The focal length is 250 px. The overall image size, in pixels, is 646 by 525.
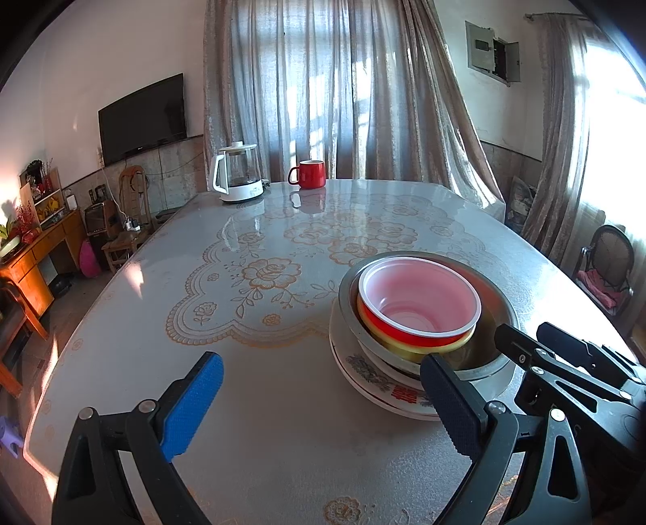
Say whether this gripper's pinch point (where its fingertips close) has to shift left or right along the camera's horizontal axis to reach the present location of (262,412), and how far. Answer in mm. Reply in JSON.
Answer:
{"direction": "left", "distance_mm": 52}

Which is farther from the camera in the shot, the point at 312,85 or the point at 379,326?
the point at 312,85

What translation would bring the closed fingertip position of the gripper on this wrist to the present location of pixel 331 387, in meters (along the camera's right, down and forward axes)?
(0.010, 0.064, 0.088)

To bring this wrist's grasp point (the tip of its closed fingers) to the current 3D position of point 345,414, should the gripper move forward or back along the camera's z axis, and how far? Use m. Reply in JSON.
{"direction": "forward", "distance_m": 0.064}

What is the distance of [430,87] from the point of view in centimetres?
128.6

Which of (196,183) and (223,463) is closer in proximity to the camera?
(223,463)

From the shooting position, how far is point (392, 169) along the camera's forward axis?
5.659 ft

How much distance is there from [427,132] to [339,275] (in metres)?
1.75

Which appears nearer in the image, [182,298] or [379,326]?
[379,326]

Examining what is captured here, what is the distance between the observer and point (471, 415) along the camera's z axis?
0.06m

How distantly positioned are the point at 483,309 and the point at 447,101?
78.57 inches

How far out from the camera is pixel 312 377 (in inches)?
8.95

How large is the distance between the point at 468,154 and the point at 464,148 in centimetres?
7.8

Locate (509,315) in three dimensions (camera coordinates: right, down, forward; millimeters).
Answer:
(181, 33, 188)

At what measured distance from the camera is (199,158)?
1696 millimetres

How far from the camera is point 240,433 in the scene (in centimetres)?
17.6

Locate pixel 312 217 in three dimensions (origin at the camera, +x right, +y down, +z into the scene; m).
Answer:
(-0.022, -0.150, 0.564)

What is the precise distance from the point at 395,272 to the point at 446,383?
0.18m

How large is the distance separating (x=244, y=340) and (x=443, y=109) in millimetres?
2027

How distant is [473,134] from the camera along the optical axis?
56.52 inches

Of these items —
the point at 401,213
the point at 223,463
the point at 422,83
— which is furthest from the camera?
the point at 422,83

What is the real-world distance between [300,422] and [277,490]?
6.6cm

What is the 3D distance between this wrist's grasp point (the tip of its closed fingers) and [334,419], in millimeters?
104

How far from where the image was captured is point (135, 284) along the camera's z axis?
14.00 inches

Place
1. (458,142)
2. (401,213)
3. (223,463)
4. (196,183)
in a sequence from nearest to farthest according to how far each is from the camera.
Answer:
1. (223,463)
2. (401,213)
3. (458,142)
4. (196,183)

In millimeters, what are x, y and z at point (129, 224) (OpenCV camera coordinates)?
(-1709, -506, 1679)

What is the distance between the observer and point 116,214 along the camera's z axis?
5.678 feet
